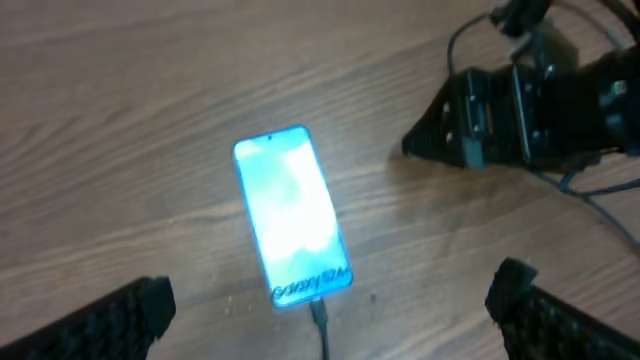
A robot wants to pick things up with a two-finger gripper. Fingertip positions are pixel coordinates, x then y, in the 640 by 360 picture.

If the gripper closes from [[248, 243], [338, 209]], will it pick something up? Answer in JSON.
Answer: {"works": true}

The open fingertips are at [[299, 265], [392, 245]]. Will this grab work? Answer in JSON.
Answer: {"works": false, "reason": "finger_hits_object"}

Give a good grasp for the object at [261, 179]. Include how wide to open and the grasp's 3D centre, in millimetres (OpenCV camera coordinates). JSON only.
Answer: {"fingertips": [[246, 240], [340, 213]], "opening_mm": 90, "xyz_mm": [-25, 42, 304]}

